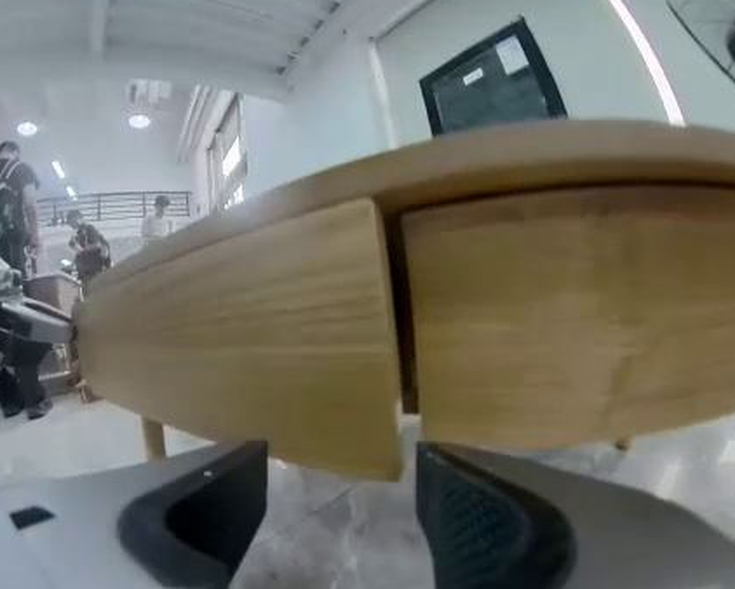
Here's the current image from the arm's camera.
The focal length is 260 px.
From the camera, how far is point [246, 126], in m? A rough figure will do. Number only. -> 3.47
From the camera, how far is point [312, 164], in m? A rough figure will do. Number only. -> 2.42
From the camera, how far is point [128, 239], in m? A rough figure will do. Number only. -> 4.85
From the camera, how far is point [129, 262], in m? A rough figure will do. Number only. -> 0.16
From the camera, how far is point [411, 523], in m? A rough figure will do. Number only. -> 0.35
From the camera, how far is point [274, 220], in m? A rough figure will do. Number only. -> 0.11
